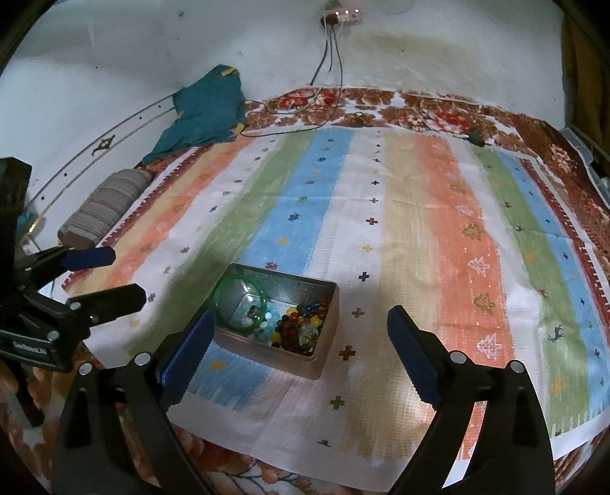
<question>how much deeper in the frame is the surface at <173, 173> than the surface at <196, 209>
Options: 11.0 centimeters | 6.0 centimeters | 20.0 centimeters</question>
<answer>20.0 centimeters</answer>
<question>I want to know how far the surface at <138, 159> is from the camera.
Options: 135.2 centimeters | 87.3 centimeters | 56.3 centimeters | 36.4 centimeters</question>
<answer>87.3 centimeters</answer>
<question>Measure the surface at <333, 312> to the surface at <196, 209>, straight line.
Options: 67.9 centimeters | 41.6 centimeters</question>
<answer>41.6 centimeters</answer>
